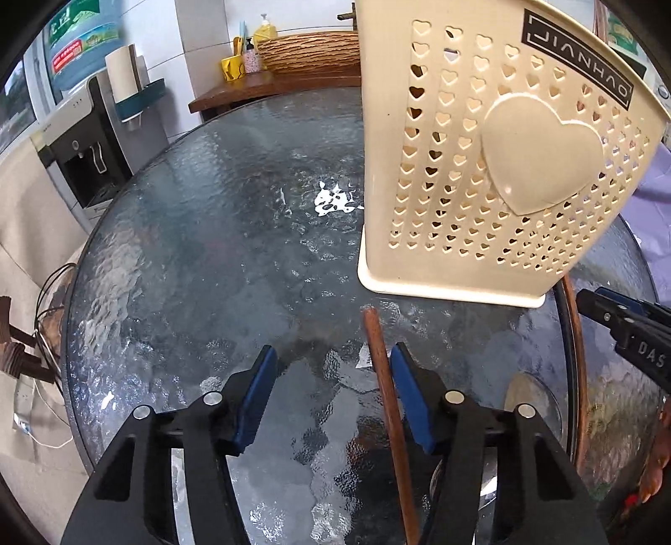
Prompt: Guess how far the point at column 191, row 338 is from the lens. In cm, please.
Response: 14 cm.

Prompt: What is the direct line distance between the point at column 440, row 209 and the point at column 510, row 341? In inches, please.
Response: 4 in.

